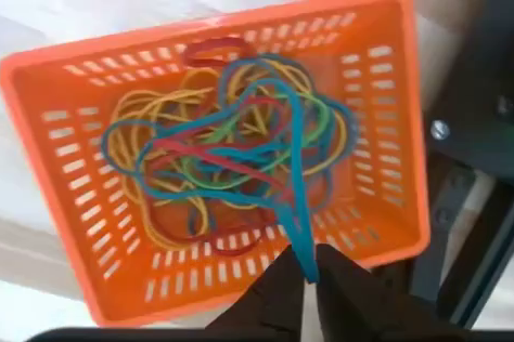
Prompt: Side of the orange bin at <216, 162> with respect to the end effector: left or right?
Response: left

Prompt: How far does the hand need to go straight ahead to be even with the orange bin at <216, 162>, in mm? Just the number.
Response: 69

